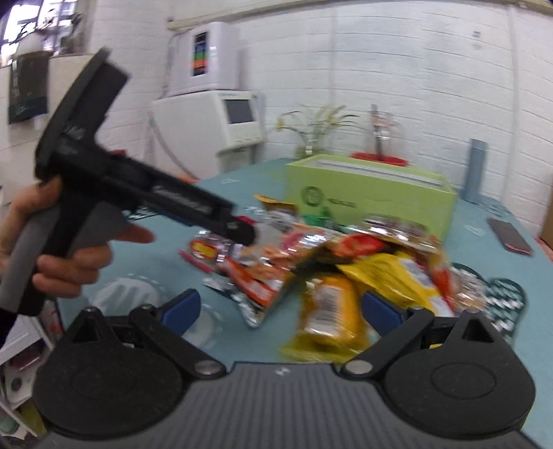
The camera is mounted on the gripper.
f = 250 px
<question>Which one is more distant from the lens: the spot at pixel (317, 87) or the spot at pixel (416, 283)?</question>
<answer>spot at pixel (317, 87)</answer>
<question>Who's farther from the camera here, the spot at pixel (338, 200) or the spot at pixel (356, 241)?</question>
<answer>spot at pixel (338, 200)</answer>
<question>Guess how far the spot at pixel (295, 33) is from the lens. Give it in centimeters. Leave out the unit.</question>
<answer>77.0</answer>
